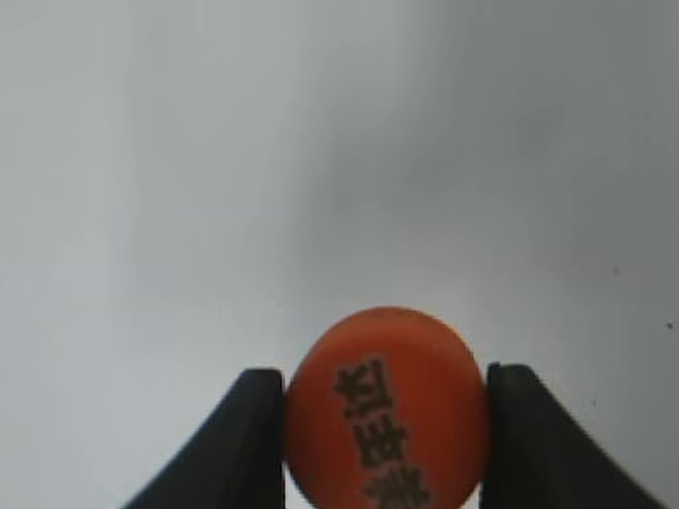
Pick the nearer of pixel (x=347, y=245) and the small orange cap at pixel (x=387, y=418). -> the small orange cap at pixel (x=387, y=418)
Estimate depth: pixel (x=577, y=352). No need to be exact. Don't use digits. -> one hundred fifty-five millimetres
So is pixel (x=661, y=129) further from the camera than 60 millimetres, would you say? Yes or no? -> yes
